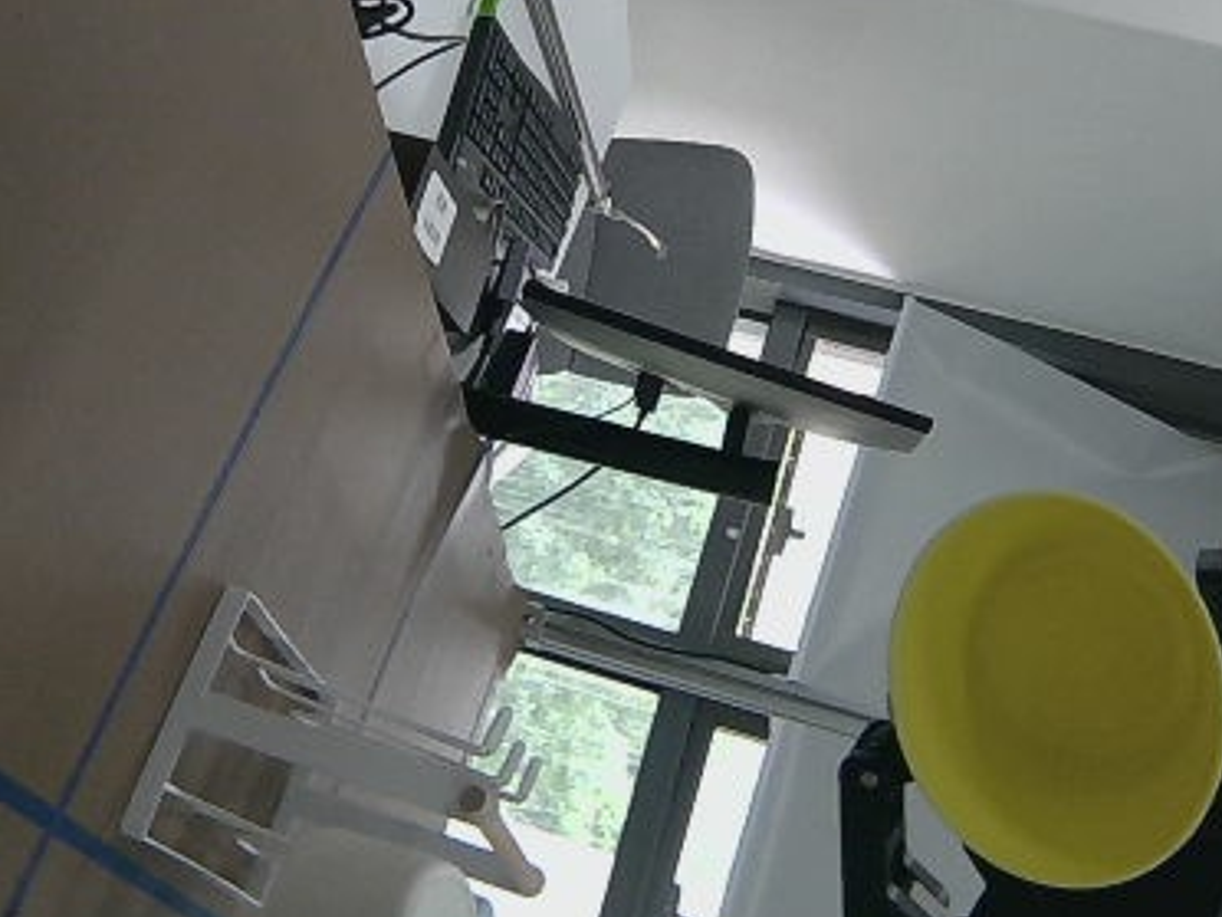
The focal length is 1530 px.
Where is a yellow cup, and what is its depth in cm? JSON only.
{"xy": [1062, 708], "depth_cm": 40.0}
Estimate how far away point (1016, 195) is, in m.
2.795
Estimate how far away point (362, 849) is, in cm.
76.2
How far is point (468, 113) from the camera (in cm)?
129.3
